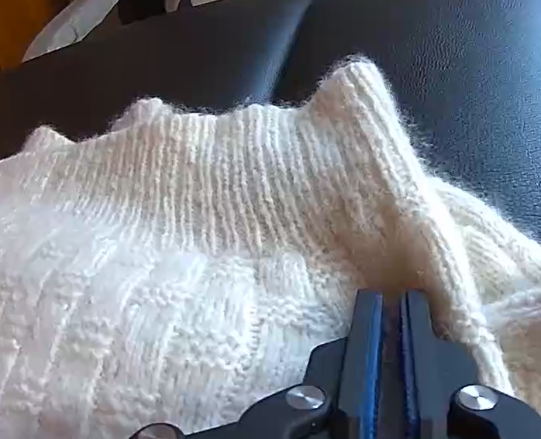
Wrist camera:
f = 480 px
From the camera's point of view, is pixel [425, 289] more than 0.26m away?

nope

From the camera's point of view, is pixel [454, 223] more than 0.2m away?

nope

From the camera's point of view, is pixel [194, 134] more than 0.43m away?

nope

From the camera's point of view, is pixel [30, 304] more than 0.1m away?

yep

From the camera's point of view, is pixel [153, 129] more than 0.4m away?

nope

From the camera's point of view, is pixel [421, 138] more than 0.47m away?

nope

